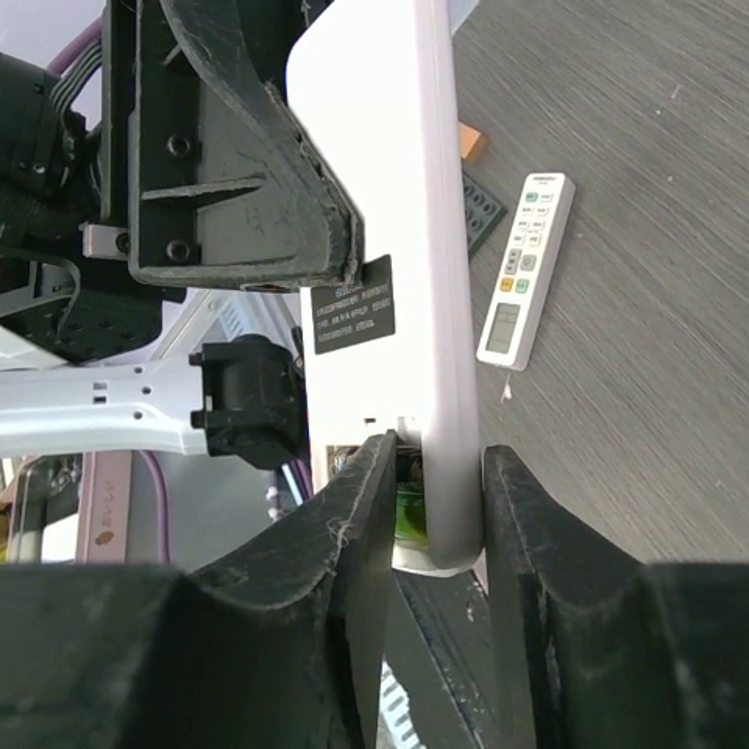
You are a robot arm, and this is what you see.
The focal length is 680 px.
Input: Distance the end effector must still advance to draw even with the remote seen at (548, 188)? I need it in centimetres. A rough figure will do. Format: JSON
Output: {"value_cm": 34}
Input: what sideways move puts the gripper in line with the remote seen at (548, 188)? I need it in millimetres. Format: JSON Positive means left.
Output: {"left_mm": -72}
